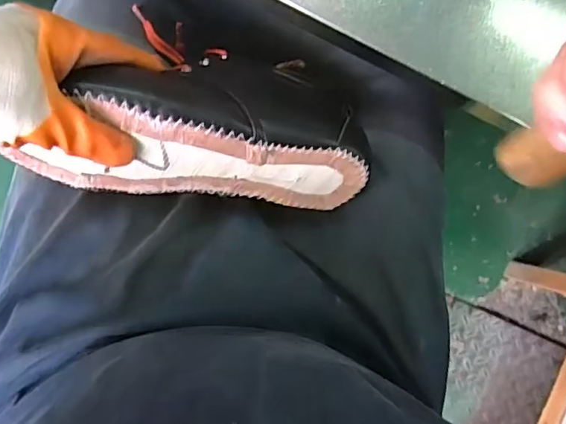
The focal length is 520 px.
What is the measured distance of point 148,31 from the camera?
1.379ft

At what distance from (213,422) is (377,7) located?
28.4 cm

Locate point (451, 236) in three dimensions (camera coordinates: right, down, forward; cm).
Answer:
(36.0, 5.2, 112.2)

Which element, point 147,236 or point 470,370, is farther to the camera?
point 470,370

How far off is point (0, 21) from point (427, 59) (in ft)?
0.886

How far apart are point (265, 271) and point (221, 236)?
4.4 cm

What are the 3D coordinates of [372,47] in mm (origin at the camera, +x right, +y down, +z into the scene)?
(63, -115, 366)

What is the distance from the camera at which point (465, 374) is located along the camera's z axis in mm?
1145

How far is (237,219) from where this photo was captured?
40.4 centimetres

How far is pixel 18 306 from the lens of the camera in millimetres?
366

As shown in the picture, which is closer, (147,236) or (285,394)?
(285,394)

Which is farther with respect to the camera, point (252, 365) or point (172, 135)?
point (172, 135)

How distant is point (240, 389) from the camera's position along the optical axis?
0.788 ft

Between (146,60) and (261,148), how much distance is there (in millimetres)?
94

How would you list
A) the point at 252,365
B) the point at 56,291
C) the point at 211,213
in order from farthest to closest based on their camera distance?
1. the point at 211,213
2. the point at 56,291
3. the point at 252,365

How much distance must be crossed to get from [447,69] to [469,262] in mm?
835

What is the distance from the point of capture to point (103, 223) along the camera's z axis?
1.251 ft

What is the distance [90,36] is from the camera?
30.7cm

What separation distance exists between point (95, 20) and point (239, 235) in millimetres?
218

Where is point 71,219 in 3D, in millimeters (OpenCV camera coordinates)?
(-154, 6, 377)

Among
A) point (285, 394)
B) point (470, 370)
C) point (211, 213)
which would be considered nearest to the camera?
point (285, 394)

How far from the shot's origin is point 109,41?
31.6cm

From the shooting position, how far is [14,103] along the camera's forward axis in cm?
27.0
